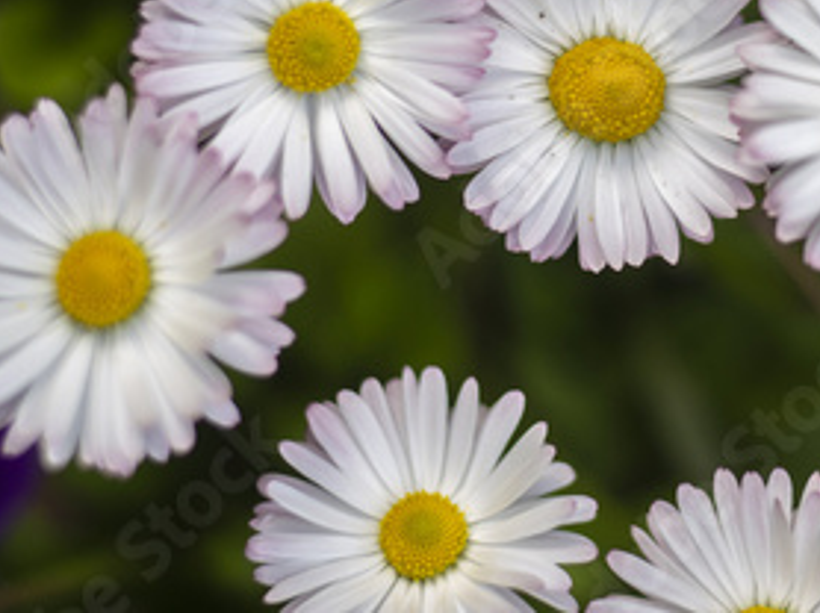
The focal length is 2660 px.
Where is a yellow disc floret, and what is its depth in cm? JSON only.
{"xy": [606, 89], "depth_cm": 17.9}
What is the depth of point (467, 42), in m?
0.18
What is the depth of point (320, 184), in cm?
17.8
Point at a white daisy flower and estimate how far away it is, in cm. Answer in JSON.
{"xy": [104, 284], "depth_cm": 17.5}
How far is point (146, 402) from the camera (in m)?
0.17
